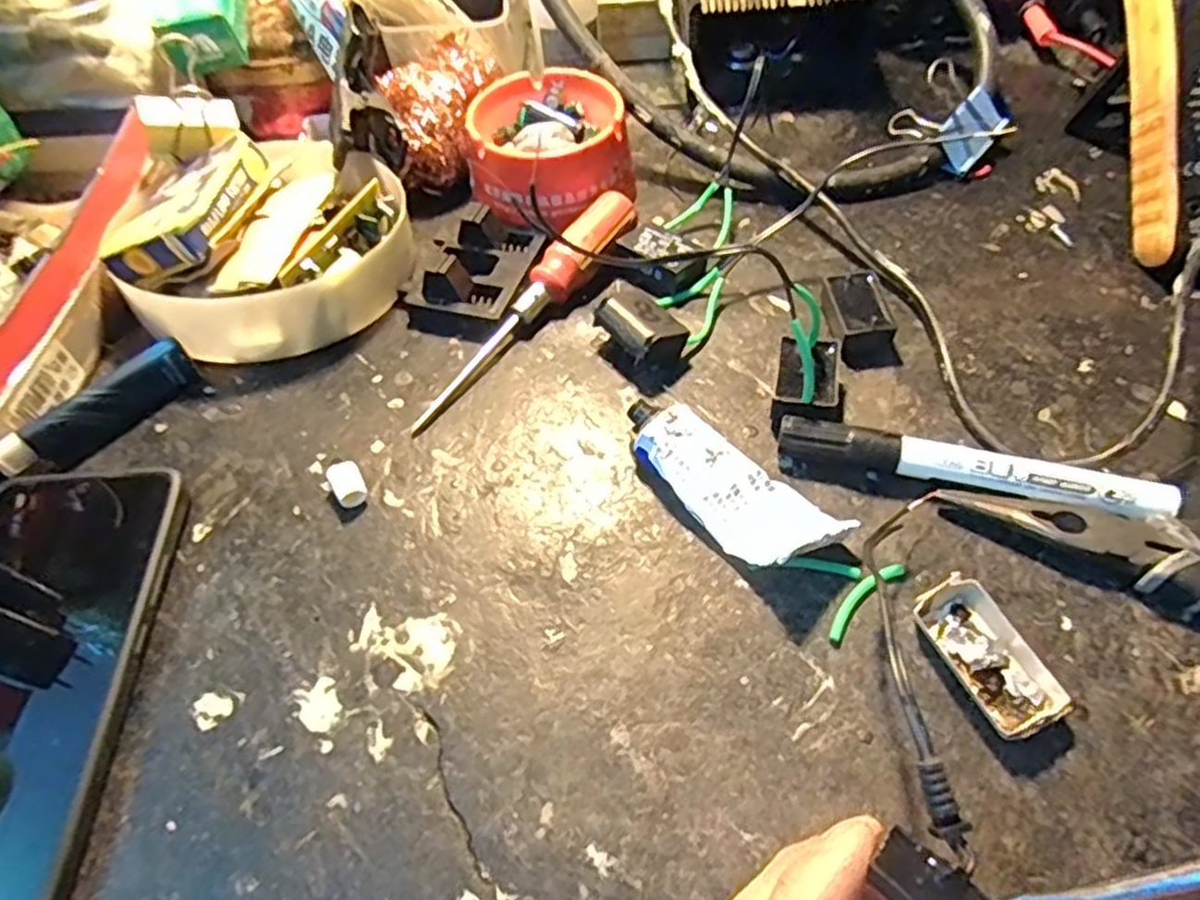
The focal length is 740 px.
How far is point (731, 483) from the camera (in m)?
0.268
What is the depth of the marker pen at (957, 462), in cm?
28.0
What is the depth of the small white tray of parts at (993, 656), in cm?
24.3
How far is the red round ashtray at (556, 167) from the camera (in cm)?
38.3
